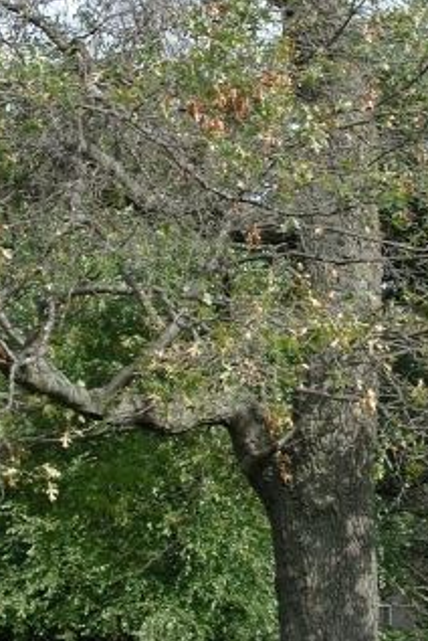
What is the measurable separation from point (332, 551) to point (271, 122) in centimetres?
395

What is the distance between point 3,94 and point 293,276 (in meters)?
2.41

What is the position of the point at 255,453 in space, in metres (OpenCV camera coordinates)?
(0.33, 1.06, 13.26)

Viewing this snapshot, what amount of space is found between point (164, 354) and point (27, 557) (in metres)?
17.3

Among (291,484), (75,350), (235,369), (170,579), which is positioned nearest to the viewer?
(235,369)

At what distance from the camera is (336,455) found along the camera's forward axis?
527 inches

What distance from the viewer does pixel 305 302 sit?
447 inches

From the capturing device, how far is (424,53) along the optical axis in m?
12.4

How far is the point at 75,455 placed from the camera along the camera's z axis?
734 inches

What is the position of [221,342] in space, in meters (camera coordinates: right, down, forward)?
(0.05, 0.14, 10.71)

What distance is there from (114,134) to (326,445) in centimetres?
323

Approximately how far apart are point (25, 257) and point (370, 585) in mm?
4180

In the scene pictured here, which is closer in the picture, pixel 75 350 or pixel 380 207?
pixel 380 207

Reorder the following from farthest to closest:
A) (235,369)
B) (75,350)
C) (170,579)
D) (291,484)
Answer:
(170,579)
(75,350)
(291,484)
(235,369)

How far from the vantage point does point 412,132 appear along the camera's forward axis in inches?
491

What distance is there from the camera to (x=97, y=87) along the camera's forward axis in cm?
1139

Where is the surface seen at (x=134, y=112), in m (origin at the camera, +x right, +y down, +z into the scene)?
(-0.55, -1.43, 11.32)

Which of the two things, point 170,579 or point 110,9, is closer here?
point 110,9

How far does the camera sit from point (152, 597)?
26.1m

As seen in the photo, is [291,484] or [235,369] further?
[291,484]

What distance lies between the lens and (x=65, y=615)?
26.6 metres

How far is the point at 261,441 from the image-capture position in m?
13.2

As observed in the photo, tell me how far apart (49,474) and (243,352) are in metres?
1.65
